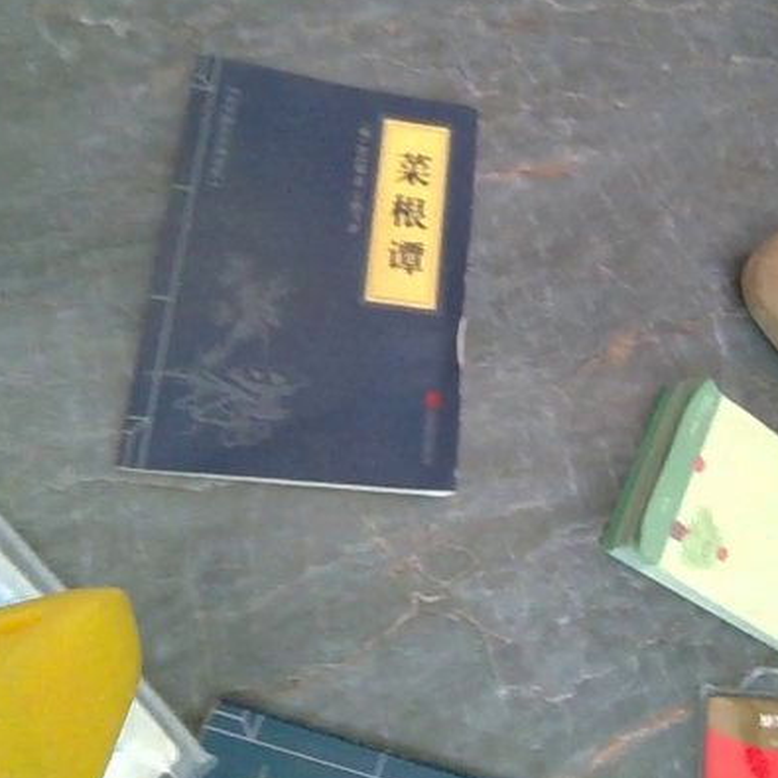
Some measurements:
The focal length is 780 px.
Seen from in front of a backlit sign showing this photo, does the booklet appear to the right or left of the notepad?
Answer:
Left.
Scanning the photo bottom row first and moving up, which gets encountered later, the booklet or the notepad?
Answer:
The booklet.
In a 180-degree rotated copy of this photo, is the gripper to the left of the notepad?
Answer:
No.
